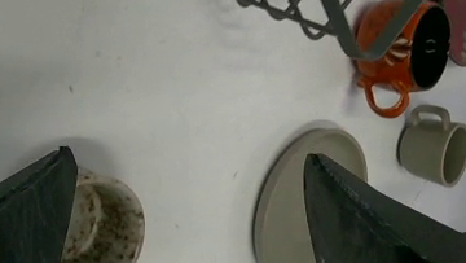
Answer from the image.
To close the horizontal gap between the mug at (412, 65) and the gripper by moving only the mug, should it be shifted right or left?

left

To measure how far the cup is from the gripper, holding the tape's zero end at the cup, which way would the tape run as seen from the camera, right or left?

left

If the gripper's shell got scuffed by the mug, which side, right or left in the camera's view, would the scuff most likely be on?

right

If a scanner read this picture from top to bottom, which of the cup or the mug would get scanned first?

the mug

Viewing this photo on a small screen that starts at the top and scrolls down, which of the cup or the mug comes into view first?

the mug

